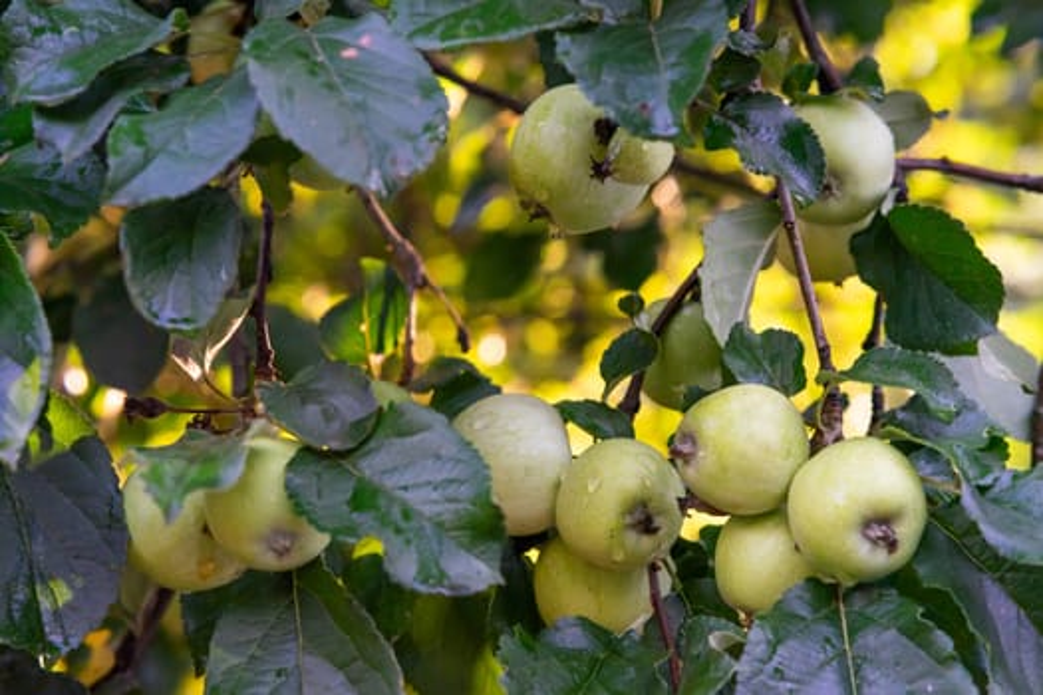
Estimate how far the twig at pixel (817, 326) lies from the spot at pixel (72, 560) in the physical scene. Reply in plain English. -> Approximately 33.6 cm.
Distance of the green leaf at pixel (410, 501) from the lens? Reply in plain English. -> 80.1 cm.
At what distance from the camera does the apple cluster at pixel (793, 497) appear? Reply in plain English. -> Somewhere near 83.6 cm.
